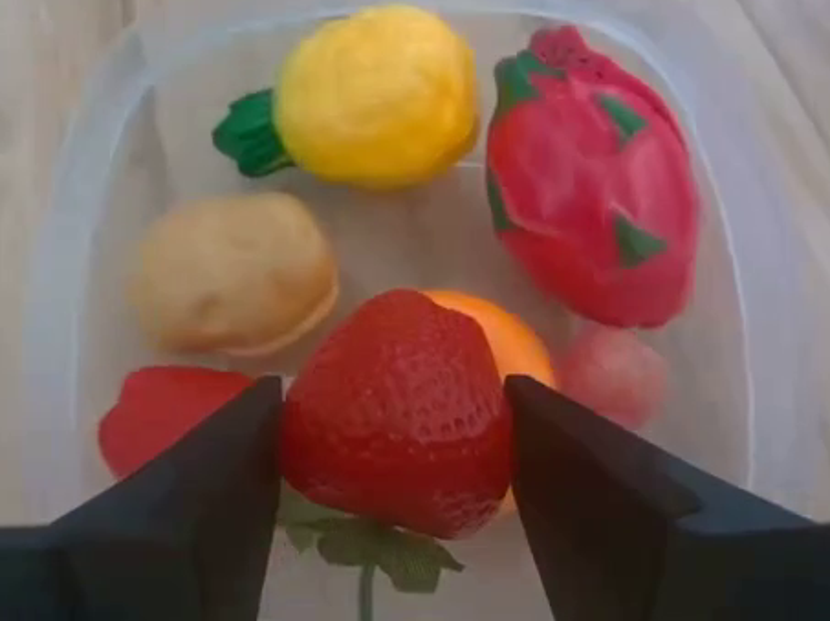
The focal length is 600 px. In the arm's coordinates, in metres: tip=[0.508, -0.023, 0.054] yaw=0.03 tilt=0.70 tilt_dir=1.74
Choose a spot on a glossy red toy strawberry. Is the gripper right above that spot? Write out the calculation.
Glossy red toy strawberry: at (396, 411)
Going straight down, the gripper lands at: (397, 395)
Gap right in the picture ≈ 0.001 m
Gap up in the picture ≈ -0.006 m
Picture right, in the arm's axes = (cos(yaw), sin(yaw)) = (cos(0.03), sin(0.03)) = (1.000, 0.030)
Picture up, in the arm's axes = (-sin(yaw), cos(yaw)) = (-0.030, 1.000)
Move = gap right · picture right + gap up · picture up = 0.001 · (1.000, 0.030) + (-0.006) · (-0.030, 1.000) = (0.001, -0.006) m
New position = tip + move = (0.508, -0.023) + (0.001, -0.006) = (0.509, -0.029) m
Length of the move = √(0.001² + (-0.006)²) = 0.006 m
Lined up (within 0.02 m)? 0.006 < 0.02, so yes
